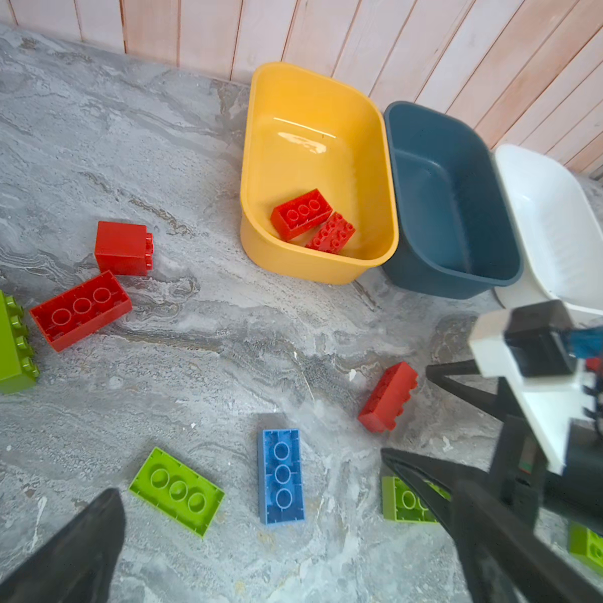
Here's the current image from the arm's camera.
**If you kept only the pixel columns with index above width / 2, would the red lego at pixel (81,310) still be visible?**
no

**If only the right half of the picture were blacked out, would the red lego at pixel (81,310) be mostly blacked out too?**
no

**Would turning the camera left swing it away from or toward the lime green lego at pixel (11,367)?**
toward

**If I add a logo on one half, which half keeps it off the lime green lego at pixel (11,367), left or right?**
right

